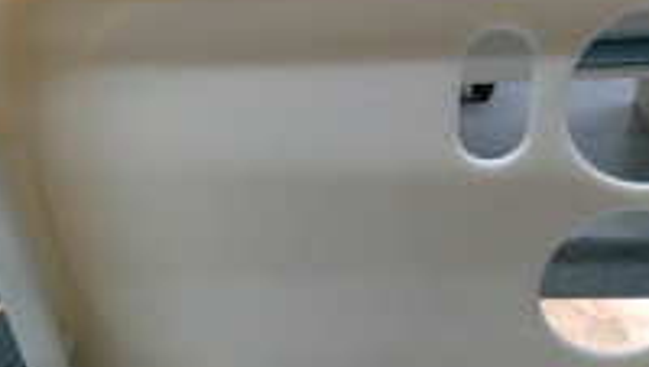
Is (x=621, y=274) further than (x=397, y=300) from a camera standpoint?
Yes

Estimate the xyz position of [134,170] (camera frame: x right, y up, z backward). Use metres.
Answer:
(-0.017, 0.001, -0.066)

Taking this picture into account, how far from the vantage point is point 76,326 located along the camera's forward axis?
0.073 metres

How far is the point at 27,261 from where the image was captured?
0.214ft

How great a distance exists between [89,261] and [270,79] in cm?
2.6

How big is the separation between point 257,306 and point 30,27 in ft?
0.107

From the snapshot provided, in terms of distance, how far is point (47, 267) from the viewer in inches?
2.67

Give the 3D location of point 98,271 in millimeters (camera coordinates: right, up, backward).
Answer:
(-22, -9, -70)

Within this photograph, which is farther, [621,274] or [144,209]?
[621,274]

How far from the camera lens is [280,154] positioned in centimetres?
6.5

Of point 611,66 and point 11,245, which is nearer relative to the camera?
point 11,245

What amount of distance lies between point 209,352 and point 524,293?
33mm

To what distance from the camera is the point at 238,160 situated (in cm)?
6.6

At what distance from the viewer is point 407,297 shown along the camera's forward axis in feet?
0.230

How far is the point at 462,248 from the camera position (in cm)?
6.8

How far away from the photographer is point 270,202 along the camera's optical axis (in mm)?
67

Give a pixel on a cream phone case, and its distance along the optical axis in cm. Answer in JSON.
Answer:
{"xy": [442, 277], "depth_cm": 6.9}
